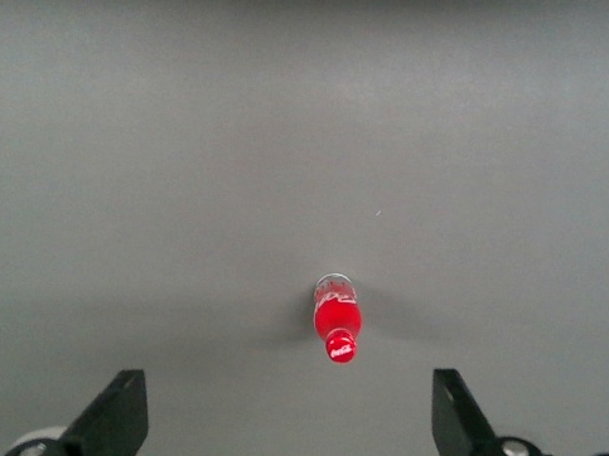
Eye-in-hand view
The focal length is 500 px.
Prompt: Pixel (246, 120) — depth, in centimetres? Digits only.
Response: 60.5

Prompt: what is distance between pixel (95, 242) and pixel (523, 137)
Give it in centimetres. Digits only.
Response: 54.5

Prompt: What's the camera depth reading for pixel (523, 137), in centimetres? Digits only.
Response: 60.0

Prompt: How much distance separates the camera from pixel (278, 323), in centimetres? Digits only.
Response: 64.9

Prompt: Let me know the depth of pixel (33, 248). Give it in centimetres. Digits only.
Response: 64.0

Prompt: In three-dimensional space, how far apart are pixel (487, 263) and pixel (278, 323), in centimetres? Digits only.
Response: 27.7

Prompt: Distance, pixel (246, 120) to pixel (33, 248), in centimetres? Digits only.
Response: 31.3

